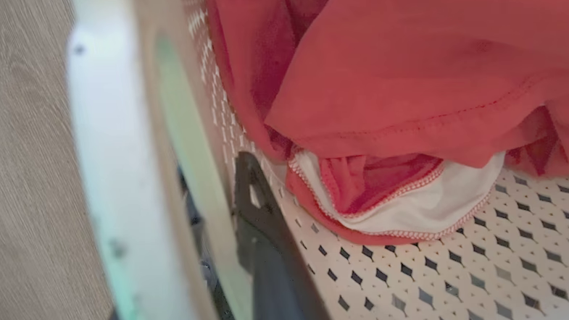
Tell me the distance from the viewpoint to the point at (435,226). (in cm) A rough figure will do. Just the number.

18

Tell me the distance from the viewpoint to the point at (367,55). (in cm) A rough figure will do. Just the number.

12

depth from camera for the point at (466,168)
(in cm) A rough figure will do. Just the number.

18

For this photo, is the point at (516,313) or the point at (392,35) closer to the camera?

point at (392,35)

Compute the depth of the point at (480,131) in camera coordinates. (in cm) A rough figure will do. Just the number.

15

